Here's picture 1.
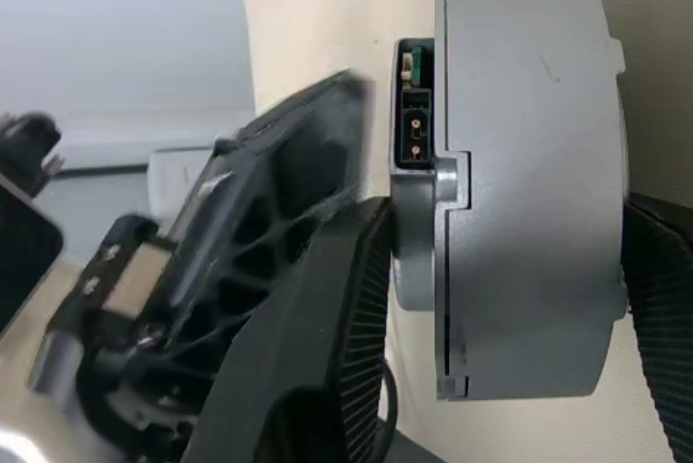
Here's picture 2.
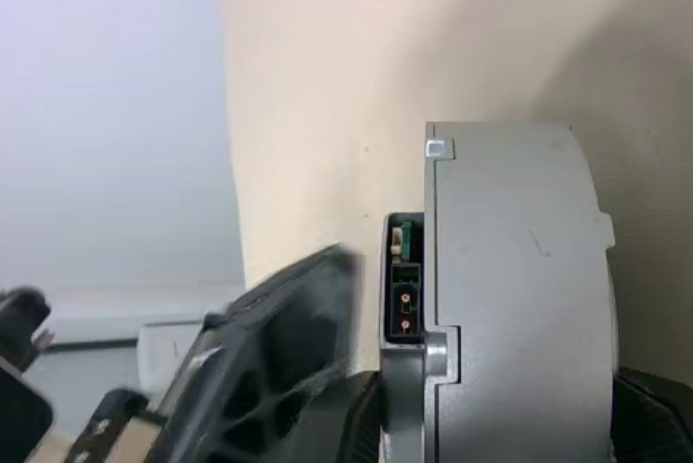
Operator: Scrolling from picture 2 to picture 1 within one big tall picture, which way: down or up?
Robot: down
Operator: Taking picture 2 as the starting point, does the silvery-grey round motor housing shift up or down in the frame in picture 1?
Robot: up
